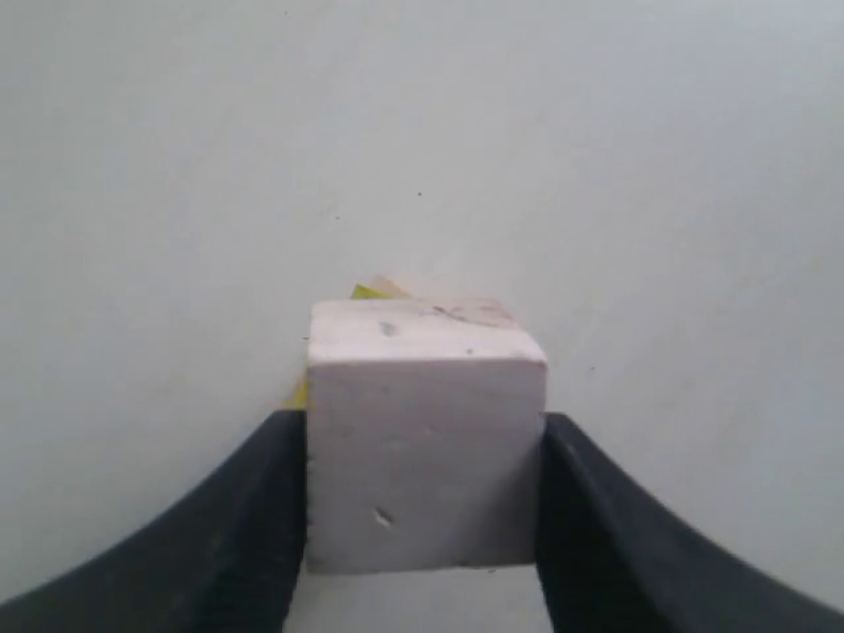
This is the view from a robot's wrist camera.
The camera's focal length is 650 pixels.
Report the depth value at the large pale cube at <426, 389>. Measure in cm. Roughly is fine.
Roughly 11 cm
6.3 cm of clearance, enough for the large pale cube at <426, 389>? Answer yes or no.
Yes
